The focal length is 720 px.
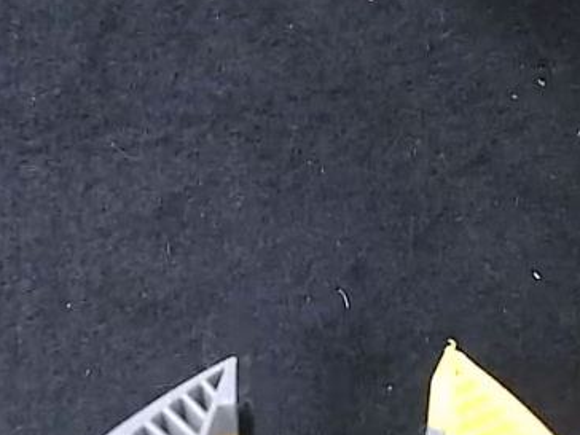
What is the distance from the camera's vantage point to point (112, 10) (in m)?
0.20

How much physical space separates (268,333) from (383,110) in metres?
0.06

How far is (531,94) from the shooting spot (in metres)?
0.18

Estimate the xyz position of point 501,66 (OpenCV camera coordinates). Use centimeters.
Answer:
(5.2, -3.7, 18.4)

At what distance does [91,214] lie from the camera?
179mm

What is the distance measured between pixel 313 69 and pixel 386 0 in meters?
0.03

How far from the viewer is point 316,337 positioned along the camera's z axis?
0.532 ft

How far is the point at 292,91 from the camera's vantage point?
0.19 m

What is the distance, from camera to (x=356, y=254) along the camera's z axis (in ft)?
0.55

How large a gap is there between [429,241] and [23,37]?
0.12 m

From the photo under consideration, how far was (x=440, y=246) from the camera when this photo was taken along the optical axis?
0.550ft

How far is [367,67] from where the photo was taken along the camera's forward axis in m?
0.19

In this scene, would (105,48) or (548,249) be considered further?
(105,48)

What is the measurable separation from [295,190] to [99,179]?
0.162 ft

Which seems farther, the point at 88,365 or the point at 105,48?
the point at 105,48

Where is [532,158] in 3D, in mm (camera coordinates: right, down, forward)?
(58, -14, 174)

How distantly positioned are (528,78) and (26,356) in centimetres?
13.8

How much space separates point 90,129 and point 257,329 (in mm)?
69

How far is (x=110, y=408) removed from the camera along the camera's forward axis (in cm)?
16.1

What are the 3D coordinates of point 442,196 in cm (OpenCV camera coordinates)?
(3.6, -0.5, 17.2)

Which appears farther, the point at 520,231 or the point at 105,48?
the point at 105,48
